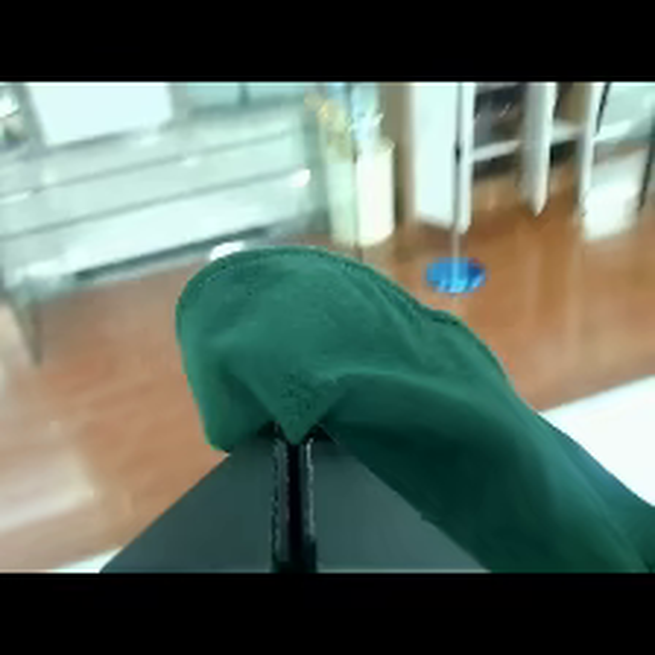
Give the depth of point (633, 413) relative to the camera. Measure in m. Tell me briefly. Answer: Around 0.960 m.
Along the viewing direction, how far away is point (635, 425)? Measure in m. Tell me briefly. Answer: Somewhere near 0.943 m.
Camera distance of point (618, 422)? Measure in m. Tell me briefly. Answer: I'd estimate 0.950 m.
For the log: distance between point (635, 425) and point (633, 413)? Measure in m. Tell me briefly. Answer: About 0.022 m apart.
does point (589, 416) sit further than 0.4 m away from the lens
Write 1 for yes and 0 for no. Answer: 1
